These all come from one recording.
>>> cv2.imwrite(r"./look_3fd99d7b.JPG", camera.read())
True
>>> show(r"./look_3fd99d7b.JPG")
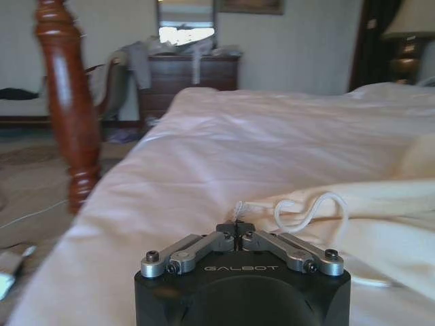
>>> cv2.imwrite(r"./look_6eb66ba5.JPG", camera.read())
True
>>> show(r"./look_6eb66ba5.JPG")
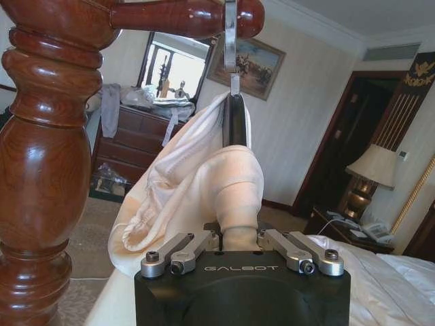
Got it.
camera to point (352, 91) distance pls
Approximately 3.43 m

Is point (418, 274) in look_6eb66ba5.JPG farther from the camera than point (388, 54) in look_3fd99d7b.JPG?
Nope

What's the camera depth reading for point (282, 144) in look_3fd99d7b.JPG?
Approximately 0.52 m

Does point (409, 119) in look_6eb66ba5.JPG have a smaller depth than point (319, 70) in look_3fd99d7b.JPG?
Yep

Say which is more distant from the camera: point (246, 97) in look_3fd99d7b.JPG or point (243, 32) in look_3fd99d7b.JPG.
Point (243, 32) in look_3fd99d7b.JPG

